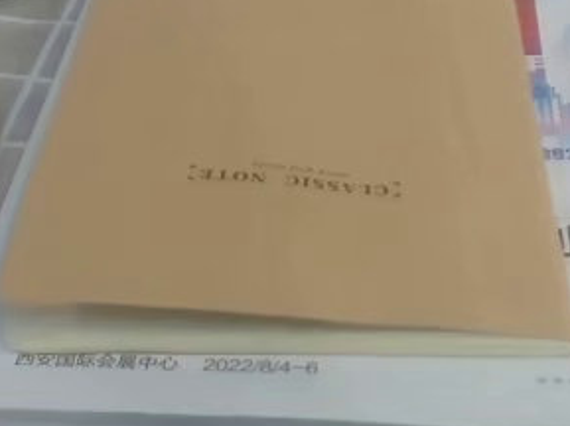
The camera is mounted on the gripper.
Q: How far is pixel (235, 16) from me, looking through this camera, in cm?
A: Approximately 38.6 centimeters.
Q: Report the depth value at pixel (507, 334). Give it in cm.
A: Approximately 28.2 centimeters.
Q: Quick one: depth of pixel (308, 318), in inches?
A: Approximately 11.0 inches.
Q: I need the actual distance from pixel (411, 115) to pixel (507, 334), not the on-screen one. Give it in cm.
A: Approximately 8.6 centimeters.
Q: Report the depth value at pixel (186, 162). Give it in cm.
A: Approximately 32.5 centimeters.
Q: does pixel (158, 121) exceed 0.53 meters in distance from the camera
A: No.
